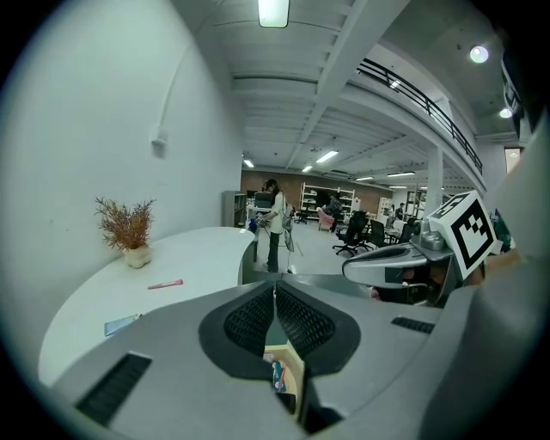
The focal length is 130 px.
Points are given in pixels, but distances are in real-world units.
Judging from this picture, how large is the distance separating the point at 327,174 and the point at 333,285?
16.228 feet

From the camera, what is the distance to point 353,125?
2.14m

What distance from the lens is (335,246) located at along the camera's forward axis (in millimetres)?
3405

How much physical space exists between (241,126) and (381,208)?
669.0cm

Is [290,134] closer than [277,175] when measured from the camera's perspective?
Yes

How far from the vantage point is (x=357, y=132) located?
2.41 metres

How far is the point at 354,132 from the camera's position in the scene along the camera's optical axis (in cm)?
244.4

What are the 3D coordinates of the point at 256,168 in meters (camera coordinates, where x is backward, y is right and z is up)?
(-5.444, -0.708, 2.140)

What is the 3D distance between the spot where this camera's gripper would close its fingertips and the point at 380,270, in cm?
11.5

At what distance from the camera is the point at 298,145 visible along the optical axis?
11.218 ft

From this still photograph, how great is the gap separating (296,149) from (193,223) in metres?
3.70

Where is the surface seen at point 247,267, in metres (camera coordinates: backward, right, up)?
(-1.795, -0.372, -0.737)

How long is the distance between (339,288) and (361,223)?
200.1cm

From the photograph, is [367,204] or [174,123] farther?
[367,204]

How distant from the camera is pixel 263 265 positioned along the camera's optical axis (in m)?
2.39

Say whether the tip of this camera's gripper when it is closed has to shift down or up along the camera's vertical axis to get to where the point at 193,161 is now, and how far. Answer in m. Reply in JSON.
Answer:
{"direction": "up", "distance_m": 0.498}

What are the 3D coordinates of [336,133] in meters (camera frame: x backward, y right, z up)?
(-2.675, 1.556, 2.042)

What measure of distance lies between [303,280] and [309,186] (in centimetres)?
453.7

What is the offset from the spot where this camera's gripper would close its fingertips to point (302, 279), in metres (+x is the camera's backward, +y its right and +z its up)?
(-1.513, 0.397, -0.792)

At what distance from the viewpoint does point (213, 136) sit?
1151 mm

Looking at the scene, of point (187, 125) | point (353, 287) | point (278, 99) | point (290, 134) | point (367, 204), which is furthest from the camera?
point (367, 204)

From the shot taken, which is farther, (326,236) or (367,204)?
(367,204)

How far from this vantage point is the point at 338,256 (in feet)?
9.53

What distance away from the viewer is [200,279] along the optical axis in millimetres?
390

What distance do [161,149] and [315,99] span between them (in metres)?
1.98

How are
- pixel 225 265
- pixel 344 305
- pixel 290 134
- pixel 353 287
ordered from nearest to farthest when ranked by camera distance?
pixel 344 305 < pixel 225 265 < pixel 353 287 < pixel 290 134

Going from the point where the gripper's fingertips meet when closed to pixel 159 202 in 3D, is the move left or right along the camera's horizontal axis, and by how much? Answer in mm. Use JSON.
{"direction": "left", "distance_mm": 670}
